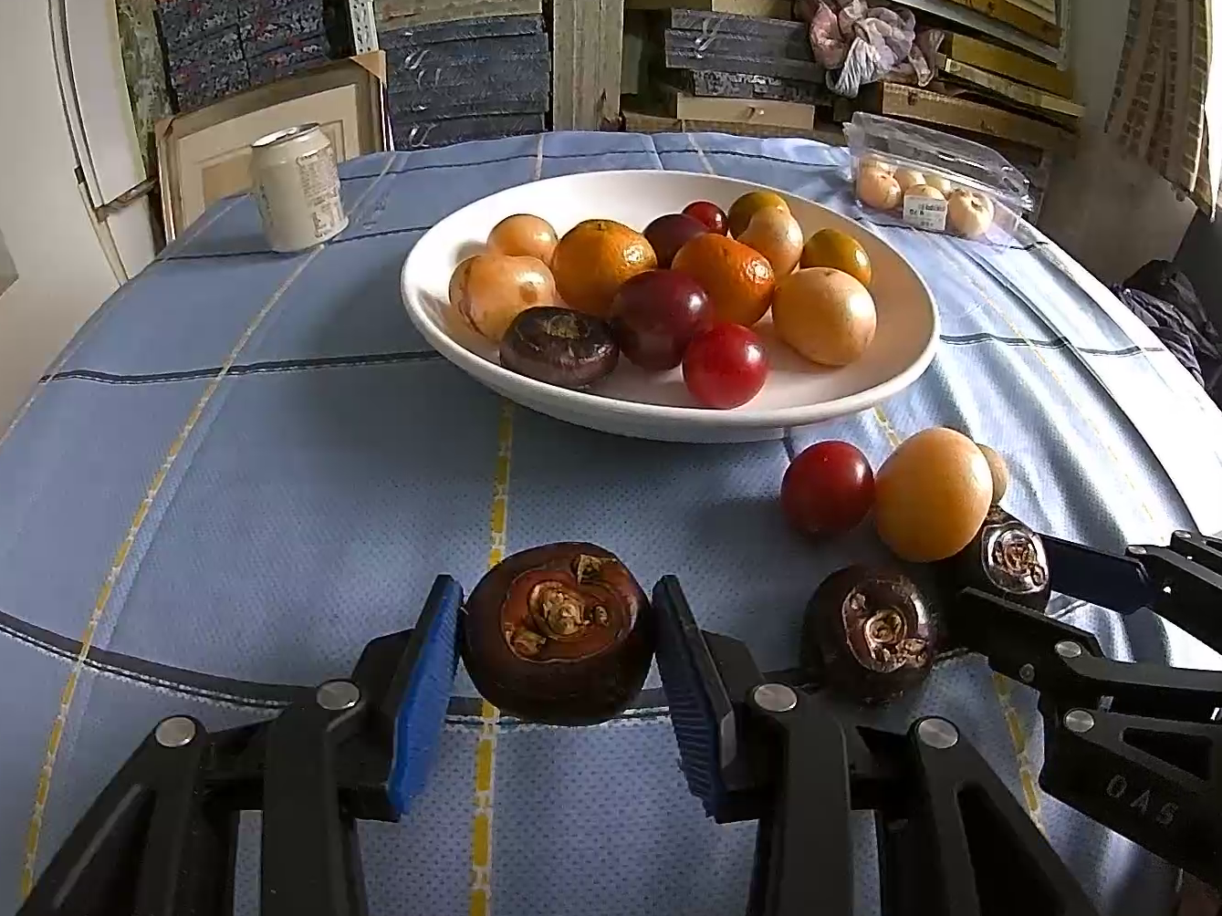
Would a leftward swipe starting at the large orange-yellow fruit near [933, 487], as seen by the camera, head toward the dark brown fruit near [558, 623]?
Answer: yes
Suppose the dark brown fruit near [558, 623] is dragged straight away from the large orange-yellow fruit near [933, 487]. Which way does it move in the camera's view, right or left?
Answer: left
